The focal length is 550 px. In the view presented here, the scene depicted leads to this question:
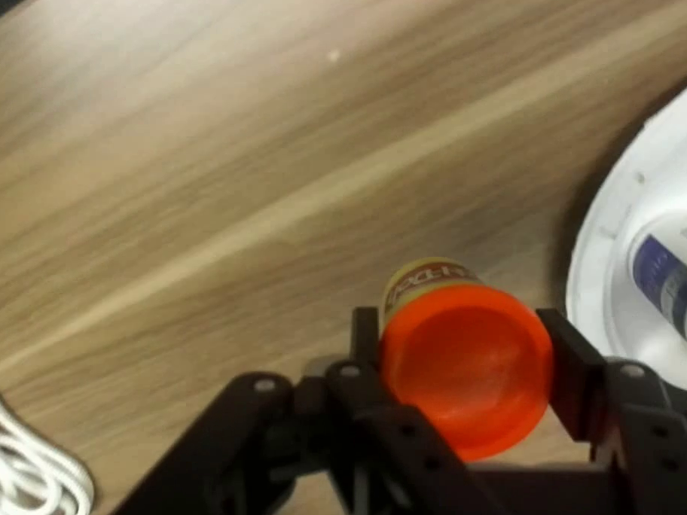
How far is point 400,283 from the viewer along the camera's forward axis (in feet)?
0.60

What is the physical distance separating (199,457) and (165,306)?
0.20 meters

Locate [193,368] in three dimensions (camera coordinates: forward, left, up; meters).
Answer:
(0.297, 0.080, -0.060)

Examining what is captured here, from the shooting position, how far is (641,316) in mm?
268

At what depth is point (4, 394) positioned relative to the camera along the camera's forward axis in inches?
12.25

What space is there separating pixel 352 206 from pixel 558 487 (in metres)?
0.18

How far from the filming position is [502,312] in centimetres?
14.5

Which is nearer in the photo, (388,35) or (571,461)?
(388,35)

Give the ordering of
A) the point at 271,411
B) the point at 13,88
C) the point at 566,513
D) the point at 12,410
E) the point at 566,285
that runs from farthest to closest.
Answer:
the point at 12,410 > the point at 566,285 > the point at 13,88 > the point at 271,411 > the point at 566,513

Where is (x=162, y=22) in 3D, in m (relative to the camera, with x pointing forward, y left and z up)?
(0.222, 0.071, 0.093)

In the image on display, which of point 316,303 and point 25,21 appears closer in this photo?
point 25,21

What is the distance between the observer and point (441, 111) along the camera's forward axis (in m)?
0.23

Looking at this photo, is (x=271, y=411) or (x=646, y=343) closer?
(x=271, y=411)

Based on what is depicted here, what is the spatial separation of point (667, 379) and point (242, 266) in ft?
0.74

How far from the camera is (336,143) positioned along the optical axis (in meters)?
0.24

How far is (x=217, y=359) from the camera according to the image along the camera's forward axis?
29.4 centimetres

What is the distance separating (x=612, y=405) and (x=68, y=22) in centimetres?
23.4

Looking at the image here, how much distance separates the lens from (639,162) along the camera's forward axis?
21.8 cm

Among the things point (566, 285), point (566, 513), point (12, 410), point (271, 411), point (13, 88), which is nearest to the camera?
point (566, 513)

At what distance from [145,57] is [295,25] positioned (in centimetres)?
6.3

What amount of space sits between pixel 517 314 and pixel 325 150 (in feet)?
0.41

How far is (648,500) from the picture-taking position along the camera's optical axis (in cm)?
7.7

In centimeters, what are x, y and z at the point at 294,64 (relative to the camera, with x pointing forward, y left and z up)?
(22.6, 2.0, 7.8)
